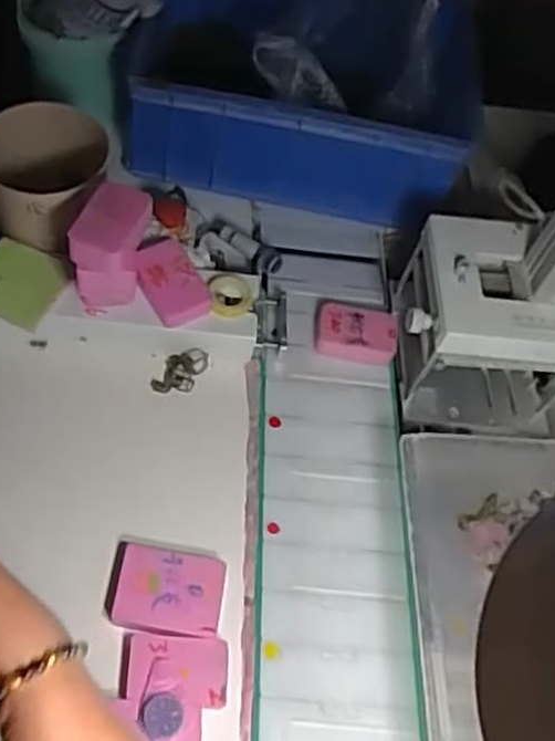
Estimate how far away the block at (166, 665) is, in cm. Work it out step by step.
Edges: (121, 666), (228, 674)
True span ≈ 7.5 cm
Span in pixels = √((228 − 121)² + (674 − 666)²) = 107 px
Focal length ≈ 770 px
Distance = focal length × true span / span in pixels = 770 × 7.5 / 107 = 54.0 cm
